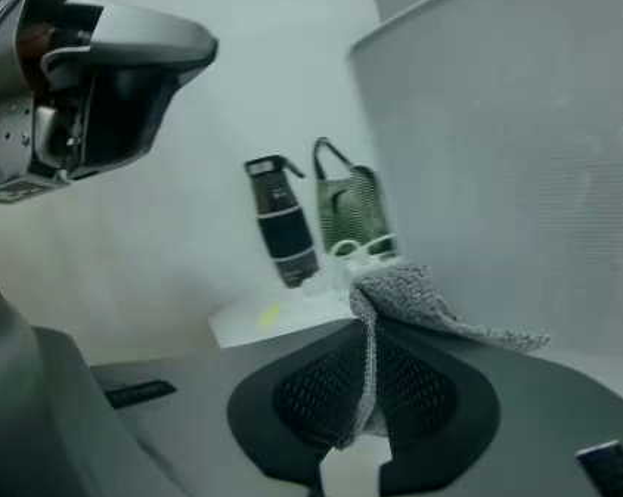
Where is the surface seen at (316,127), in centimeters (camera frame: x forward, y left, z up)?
(56.1, -0.3, 32.8)

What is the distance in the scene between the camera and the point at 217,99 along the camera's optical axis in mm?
429

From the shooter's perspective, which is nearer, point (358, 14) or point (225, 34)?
point (225, 34)

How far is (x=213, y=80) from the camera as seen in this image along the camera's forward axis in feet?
1.354

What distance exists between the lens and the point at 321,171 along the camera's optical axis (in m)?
0.574

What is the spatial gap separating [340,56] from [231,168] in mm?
509

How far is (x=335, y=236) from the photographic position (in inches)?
19.58

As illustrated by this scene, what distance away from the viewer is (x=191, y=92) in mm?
398

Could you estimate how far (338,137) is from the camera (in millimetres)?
601

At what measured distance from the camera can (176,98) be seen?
0.388 meters

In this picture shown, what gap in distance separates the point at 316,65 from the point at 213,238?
545mm

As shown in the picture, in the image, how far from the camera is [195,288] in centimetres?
46.6

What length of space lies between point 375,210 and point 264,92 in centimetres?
39.7

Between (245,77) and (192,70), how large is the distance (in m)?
0.462

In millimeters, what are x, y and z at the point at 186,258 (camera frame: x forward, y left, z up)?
(452, 252, -27)
